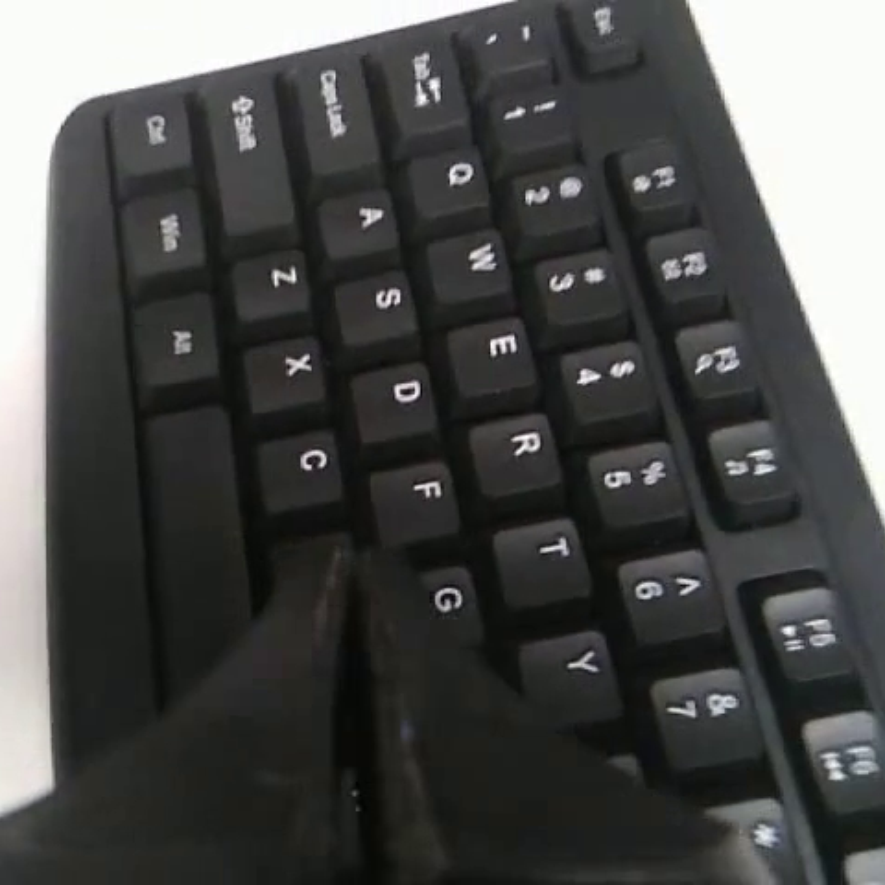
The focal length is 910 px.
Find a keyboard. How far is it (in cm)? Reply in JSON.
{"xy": [487, 351], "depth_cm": 16.6}
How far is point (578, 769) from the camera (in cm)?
6.6
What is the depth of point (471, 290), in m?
0.17
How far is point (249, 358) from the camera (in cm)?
17.0
